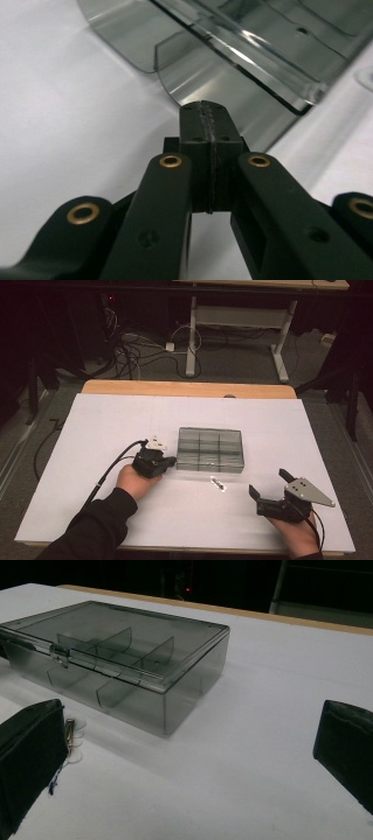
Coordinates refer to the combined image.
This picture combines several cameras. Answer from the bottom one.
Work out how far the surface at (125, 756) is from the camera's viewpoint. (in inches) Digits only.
7
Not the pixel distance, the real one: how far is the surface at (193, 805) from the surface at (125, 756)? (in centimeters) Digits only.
6
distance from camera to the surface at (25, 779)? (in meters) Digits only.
0.06
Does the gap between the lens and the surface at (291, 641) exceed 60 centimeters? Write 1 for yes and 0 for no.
0
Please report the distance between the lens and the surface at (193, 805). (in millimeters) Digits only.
147
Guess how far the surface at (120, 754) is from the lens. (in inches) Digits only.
7
